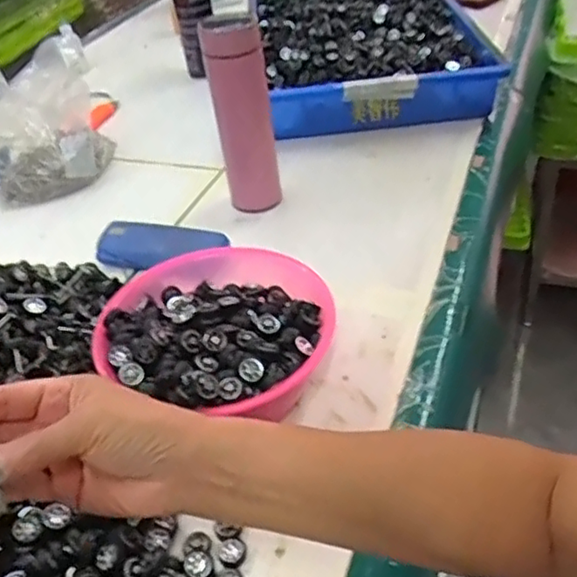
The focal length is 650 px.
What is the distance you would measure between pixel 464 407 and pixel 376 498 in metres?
0.919

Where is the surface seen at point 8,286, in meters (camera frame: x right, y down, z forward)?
(-0.266, -0.002, 0.618)

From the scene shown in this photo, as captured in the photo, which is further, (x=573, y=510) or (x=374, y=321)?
(x=374, y=321)

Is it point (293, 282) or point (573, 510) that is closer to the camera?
point (573, 510)

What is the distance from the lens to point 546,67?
1.429m

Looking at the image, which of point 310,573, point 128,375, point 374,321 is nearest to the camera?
point 310,573

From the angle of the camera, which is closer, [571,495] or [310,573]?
[571,495]

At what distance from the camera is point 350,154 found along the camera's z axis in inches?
31.78

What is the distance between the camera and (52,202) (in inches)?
34.41

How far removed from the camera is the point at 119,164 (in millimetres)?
933

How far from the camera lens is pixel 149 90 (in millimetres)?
1147

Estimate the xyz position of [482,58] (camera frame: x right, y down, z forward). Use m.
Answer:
(0.307, -0.364, 1.013)

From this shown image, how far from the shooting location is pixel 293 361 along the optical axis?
0.493m

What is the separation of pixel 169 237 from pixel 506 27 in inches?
39.85

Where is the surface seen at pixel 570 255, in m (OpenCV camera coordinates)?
(0.853, -0.100, 1.936)

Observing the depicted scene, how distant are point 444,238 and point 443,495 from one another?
40.9 cm

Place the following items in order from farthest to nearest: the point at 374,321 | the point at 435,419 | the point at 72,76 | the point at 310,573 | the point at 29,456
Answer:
the point at 72,76, the point at 374,321, the point at 435,419, the point at 310,573, the point at 29,456

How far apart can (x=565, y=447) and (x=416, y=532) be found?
4.367 ft

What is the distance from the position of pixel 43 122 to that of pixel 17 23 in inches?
66.92

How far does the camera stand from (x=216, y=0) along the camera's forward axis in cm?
163.4

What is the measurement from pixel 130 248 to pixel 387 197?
303mm

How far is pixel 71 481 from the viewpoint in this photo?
0.365 metres

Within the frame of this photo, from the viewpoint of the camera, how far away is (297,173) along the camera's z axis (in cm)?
81.4
